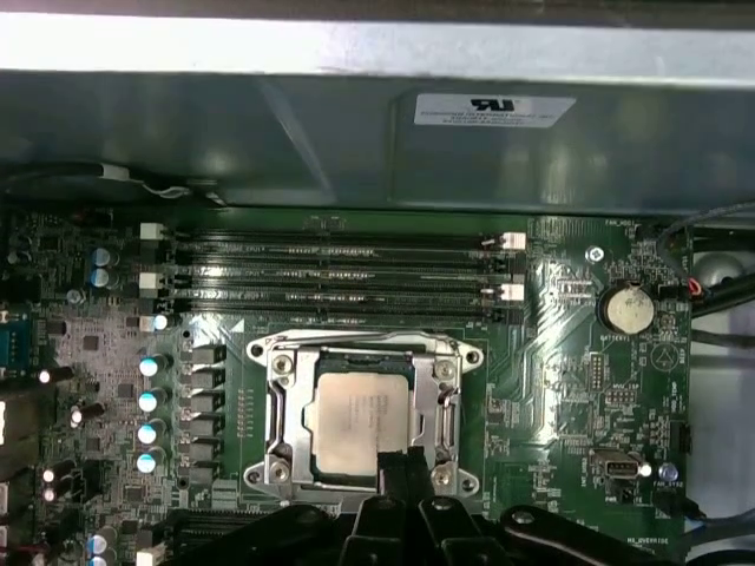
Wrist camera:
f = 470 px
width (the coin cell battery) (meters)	0.023
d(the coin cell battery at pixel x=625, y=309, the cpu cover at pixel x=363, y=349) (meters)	0.113
